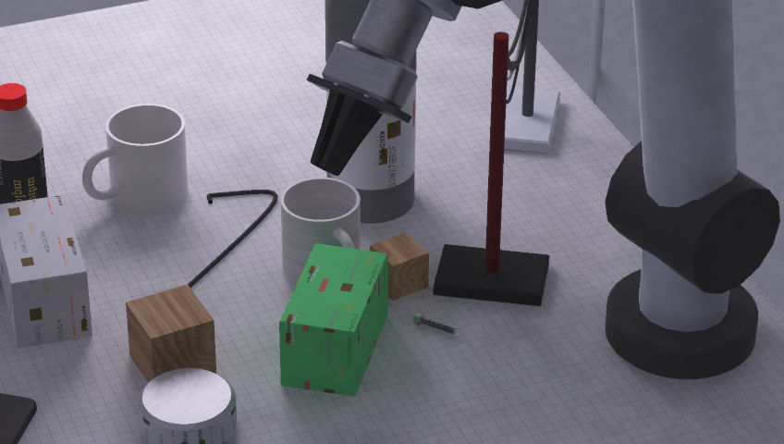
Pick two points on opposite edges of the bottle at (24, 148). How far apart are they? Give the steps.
Actual size ≈ 11.4 cm
Opposite edges: (24, 87), (24, 200)
Apparent size = 200 - 87 = 113 px
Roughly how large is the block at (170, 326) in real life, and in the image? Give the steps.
Actual size ≈ 7.5 cm
Opposite edges: (166, 290), (175, 369)
Apparent size = sqrt((175 - 166)^2 + (369 - 290)^2) = 80 px
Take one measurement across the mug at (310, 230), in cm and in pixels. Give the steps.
Actual size ≈ 7.3 cm
Opposite edges: (281, 231), (359, 229)
Apparent size = sqrt((359 - 281)^2 + (231 - 229)^2) = 78 px
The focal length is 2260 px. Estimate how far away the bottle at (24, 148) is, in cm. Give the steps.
Distance from the camera = focal length * actual size / apparent size = 2260 * 11.4 / 113 = 228.0 cm
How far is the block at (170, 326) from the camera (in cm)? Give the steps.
Distance from the camera = focal length * actual size / apparent size = 2260 * 7.5 / 80 = 211.9 cm
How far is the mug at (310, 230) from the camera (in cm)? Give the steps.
Distance from the camera = focal length * actual size / apparent size = 2260 * 7.3 / 78 = 211.5 cm
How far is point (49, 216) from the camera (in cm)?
211.9
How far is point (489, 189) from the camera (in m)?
2.100
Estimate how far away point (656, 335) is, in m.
2.039
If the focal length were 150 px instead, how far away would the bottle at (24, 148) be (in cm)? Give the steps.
Distance from the camera = focal length * actual size / apparent size = 150 * 11.4 / 113 = 15.1 cm
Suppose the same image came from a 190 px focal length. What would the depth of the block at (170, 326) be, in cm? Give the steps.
Distance from the camera = focal length * actual size / apparent size = 190 * 7.5 / 80 = 17.8 cm
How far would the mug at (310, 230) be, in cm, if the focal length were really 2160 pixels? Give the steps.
Distance from the camera = focal length * actual size / apparent size = 2160 * 7.3 / 78 = 202.2 cm
